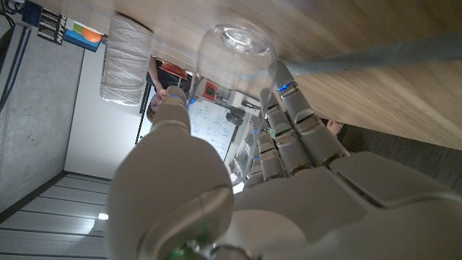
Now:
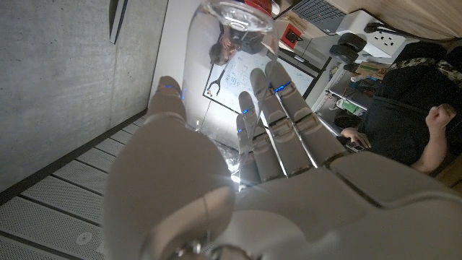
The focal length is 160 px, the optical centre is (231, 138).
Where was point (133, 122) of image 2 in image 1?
[41, 194]
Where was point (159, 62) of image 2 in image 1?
[78, 117]
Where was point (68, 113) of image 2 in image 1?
out of view
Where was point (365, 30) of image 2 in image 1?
[242, 104]
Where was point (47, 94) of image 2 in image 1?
out of view
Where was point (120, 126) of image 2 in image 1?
[17, 205]
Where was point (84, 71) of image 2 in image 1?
out of view
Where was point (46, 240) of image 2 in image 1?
out of view
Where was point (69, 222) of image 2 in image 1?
out of view
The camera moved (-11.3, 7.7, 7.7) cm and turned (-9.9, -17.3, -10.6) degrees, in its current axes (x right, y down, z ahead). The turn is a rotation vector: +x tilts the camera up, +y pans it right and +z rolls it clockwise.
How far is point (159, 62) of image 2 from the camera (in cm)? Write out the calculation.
In image 1: (78, 117)
Lens distortion: small, but non-square pixels can throw off triangulation
Depth ≈ 221.2 cm
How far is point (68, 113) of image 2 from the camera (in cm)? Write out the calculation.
In image 1: out of view, so can't triangulate
Depth ≈ 127.2 cm
